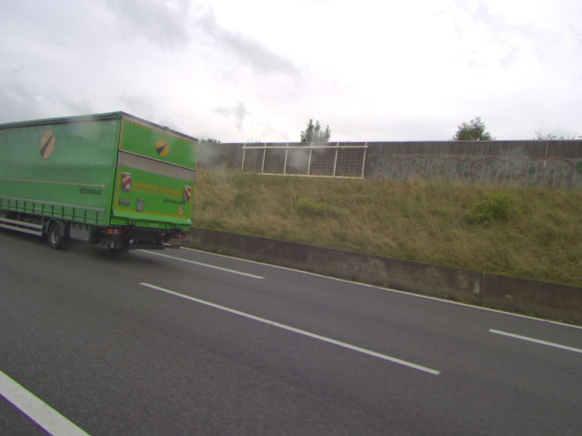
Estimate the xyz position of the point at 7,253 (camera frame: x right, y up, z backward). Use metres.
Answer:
(-6.93, -0.85, -9.72)

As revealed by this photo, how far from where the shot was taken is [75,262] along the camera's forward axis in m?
9.58

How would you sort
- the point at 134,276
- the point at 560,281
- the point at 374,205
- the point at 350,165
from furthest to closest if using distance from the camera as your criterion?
the point at 350,165
the point at 374,205
the point at 560,281
the point at 134,276

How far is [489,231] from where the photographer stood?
15512 millimetres

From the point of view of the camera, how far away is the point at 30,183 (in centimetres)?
1229

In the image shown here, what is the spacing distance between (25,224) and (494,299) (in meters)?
14.7

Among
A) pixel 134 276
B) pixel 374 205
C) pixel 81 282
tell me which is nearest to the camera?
pixel 81 282

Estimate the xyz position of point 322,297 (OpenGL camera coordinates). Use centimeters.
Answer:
(78, -184, -900)

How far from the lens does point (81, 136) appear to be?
36.1ft

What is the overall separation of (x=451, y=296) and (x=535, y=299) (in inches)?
90.8

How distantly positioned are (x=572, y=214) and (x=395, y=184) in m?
8.46

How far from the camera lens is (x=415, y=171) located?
22.1m

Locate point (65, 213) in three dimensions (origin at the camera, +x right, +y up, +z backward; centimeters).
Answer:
(-630, 12, -1104)

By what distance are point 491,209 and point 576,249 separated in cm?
380

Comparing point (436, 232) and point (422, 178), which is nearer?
point (436, 232)

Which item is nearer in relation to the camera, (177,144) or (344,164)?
(177,144)

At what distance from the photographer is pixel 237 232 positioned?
20.4 metres

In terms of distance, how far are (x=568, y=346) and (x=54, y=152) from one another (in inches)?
546

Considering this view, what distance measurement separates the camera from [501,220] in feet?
52.3

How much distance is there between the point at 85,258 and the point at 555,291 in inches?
513

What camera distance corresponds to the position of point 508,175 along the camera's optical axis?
1929cm

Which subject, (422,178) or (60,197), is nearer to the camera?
(60,197)

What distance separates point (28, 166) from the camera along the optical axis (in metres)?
12.6
